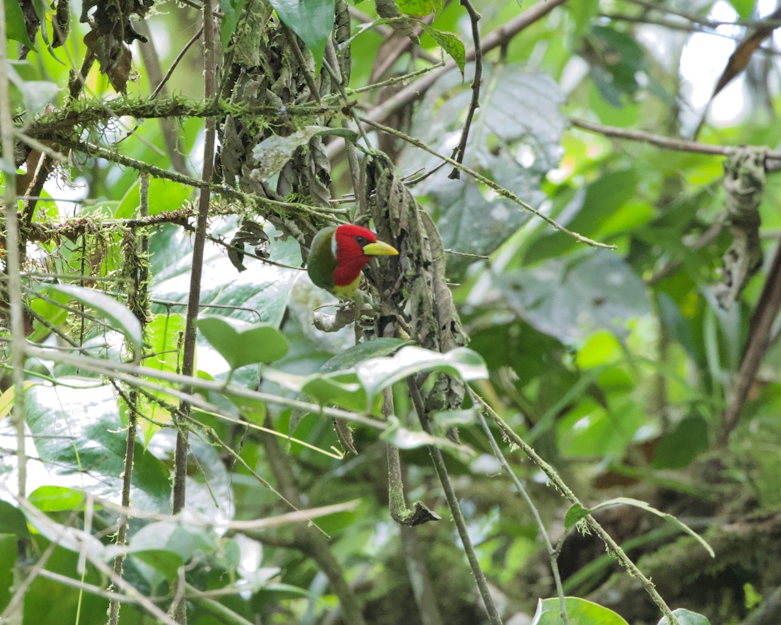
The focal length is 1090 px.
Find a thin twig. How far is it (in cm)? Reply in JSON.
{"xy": [196, 383], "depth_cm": 56.9}
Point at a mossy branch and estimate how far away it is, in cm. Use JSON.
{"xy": [167, 110], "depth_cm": 73.6}
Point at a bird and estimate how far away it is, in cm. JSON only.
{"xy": [343, 258], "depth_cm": 71.3}
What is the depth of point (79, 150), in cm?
74.6
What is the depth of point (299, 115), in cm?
74.0
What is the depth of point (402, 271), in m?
0.710
